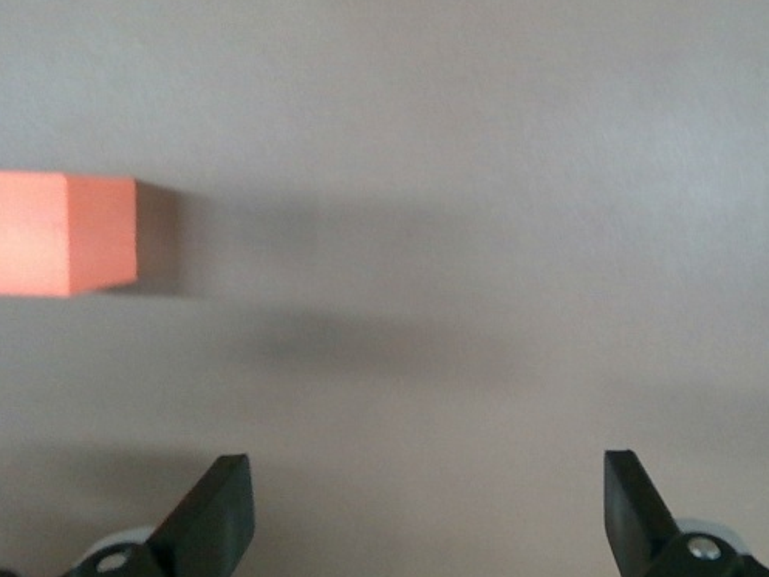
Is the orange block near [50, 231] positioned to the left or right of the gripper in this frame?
Left.

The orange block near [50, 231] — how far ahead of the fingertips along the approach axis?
14 cm.

